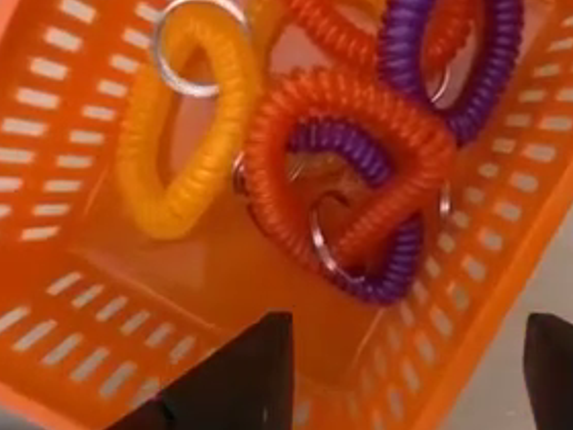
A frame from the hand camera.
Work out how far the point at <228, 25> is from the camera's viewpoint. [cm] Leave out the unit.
16.5

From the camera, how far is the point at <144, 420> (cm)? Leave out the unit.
7.0

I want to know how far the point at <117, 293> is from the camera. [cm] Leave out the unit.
18.6

